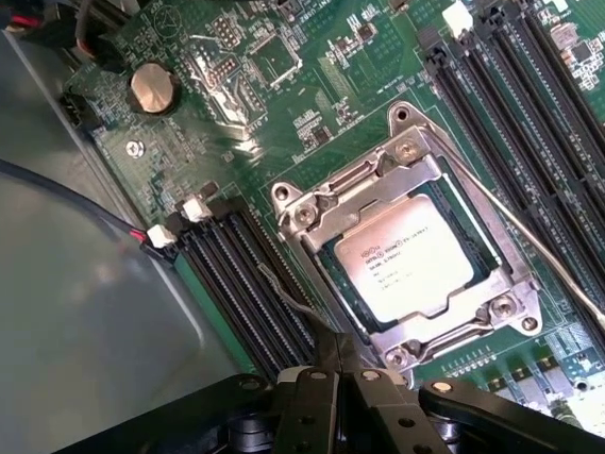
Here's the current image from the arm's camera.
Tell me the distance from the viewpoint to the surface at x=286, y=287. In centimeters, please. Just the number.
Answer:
18.1
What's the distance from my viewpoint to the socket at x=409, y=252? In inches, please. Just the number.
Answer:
6.3
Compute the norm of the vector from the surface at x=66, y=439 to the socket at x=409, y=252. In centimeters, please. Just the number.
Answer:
12.6
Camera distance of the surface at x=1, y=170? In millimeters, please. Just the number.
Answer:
143
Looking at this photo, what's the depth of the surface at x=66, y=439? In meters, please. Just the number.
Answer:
0.114
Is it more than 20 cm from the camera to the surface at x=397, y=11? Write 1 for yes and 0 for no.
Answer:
0
